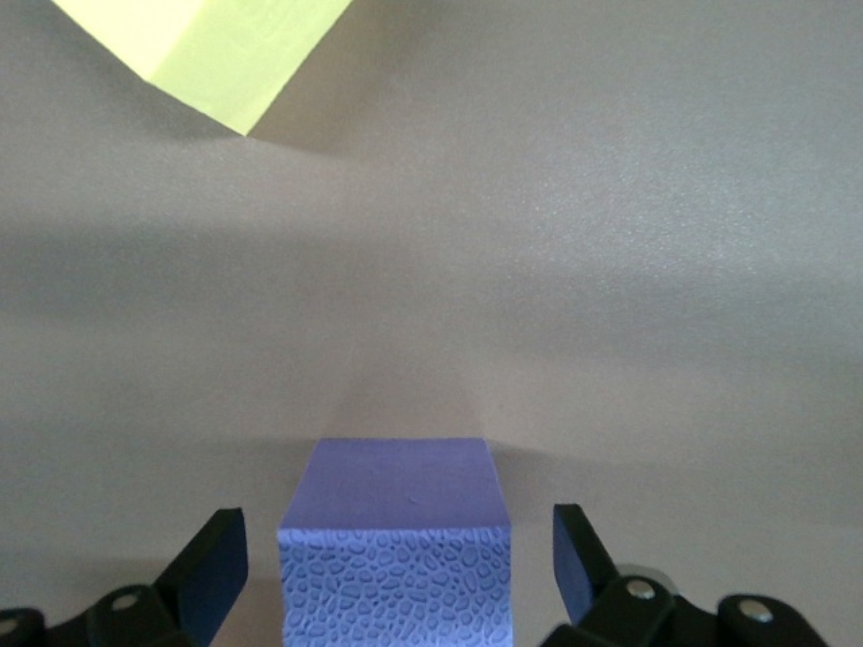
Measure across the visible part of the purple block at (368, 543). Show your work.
Real size ≈ 5.7 cm
Opposite edges: (278, 544), (510, 542)
Size in pixels = sqrt((510 - 278)^2 + (544 - 542)^2) = 232 px
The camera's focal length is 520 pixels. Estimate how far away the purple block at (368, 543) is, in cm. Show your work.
Distance from the camera = focal length * real size / size in pixels = 520 * 5.7 / 232 = 12.8 cm
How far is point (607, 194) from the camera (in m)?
0.18
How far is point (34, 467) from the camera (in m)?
0.18
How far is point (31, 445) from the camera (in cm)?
18.4
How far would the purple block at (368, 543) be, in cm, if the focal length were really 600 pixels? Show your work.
Distance from the camera = focal length * real size / size in pixels = 600 * 5.7 / 232 = 14.7 cm
